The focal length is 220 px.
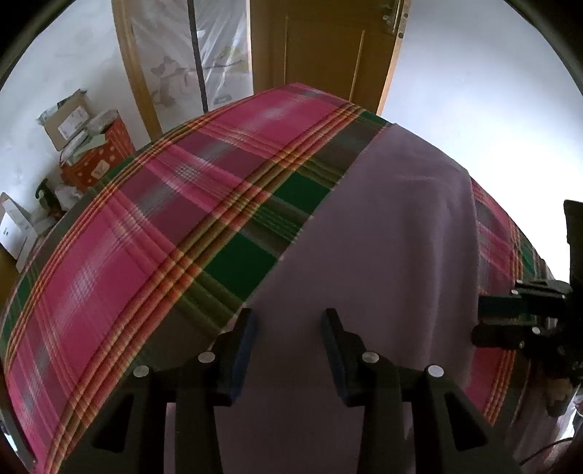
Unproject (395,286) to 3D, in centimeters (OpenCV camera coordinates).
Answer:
(7.0, 2.0, 13.5)

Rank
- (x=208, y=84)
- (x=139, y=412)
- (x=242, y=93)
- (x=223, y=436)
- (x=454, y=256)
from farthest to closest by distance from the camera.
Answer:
1. (x=242, y=93)
2. (x=208, y=84)
3. (x=454, y=256)
4. (x=223, y=436)
5. (x=139, y=412)

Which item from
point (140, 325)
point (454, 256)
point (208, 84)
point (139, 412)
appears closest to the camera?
point (139, 412)

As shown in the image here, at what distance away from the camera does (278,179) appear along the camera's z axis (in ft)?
0.59

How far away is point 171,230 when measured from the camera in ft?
0.50

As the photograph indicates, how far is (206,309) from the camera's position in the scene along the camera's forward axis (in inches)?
5.03

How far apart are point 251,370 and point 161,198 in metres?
0.15

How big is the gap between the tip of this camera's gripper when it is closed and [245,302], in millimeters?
27

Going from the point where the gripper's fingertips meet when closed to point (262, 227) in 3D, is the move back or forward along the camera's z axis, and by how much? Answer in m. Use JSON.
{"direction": "forward", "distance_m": 0.026}

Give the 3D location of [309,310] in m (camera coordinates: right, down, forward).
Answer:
(0.012, 0.032, 0.128)

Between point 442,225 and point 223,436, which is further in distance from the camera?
point 442,225

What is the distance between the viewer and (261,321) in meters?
0.12

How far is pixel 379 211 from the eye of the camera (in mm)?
165

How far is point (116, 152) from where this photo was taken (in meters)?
0.57

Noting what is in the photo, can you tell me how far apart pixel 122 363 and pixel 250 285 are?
4.18 inches

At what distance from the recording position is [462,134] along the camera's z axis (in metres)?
0.71

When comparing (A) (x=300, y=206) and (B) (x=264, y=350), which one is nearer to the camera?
(B) (x=264, y=350)

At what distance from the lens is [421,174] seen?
0.19 metres

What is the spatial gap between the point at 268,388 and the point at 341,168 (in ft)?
0.60

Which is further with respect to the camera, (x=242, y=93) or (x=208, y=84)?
(x=242, y=93)

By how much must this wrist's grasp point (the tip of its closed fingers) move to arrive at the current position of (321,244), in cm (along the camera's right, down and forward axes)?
(2.2, -4.2, 2.0)

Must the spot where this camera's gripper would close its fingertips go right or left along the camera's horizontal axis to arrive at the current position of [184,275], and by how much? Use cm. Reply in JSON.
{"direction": "left", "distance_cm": 6.9}

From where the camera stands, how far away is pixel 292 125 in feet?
0.73

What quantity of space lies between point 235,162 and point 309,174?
0.07 m

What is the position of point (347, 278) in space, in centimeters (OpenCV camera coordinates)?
(3.7, 1.5, 13.8)

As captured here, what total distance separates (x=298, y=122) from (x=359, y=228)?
15.7 cm

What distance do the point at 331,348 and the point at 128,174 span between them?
0.25 meters
